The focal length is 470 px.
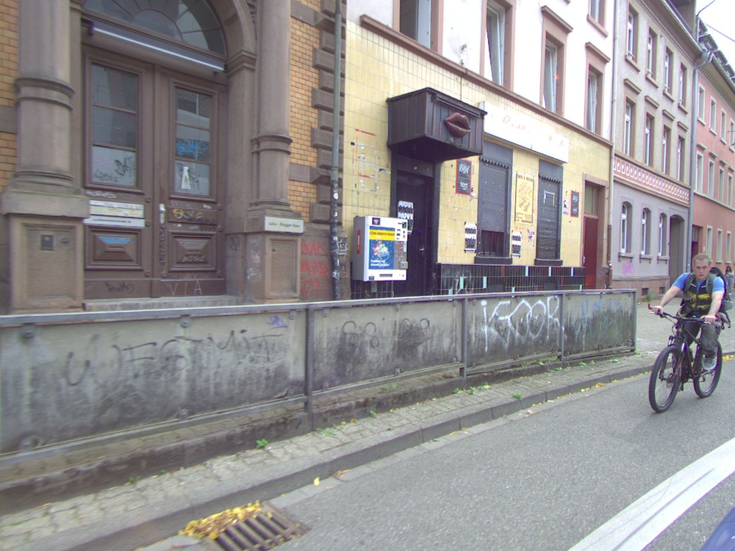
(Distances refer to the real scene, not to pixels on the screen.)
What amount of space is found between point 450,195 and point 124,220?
6.08 m

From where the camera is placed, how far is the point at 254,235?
6.43 metres

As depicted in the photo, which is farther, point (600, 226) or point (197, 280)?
point (600, 226)

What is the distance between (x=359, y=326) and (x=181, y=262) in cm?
342

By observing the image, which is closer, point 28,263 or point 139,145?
point 28,263

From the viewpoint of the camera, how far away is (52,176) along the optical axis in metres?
4.64

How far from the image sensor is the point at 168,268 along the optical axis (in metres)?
6.38

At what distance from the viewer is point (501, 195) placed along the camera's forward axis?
10974mm

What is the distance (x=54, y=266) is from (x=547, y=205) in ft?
37.1

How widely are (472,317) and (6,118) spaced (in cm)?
525

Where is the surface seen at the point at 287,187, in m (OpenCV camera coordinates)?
(-1.10, -1.17, 6.49)

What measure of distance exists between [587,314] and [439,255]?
10.7 ft

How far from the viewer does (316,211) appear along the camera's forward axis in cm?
733

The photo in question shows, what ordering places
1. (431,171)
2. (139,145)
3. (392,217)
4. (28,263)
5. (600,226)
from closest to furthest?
1. (28,263)
2. (139,145)
3. (392,217)
4. (431,171)
5. (600,226)

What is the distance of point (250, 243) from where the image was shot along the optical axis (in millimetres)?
6550

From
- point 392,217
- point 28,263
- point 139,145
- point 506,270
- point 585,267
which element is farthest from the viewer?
point 585,267

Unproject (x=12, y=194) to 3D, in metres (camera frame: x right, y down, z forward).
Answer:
(-3.28, -0.72, 4.39)

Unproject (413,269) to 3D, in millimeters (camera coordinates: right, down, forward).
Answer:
(914, -117, 9211)

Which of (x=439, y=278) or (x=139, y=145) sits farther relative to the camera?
(x=439, y=278)

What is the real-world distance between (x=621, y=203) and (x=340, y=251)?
12616mm

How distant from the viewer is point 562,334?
6.50 meters

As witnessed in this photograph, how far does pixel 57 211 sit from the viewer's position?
461cm

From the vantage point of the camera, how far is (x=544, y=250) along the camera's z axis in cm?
1237
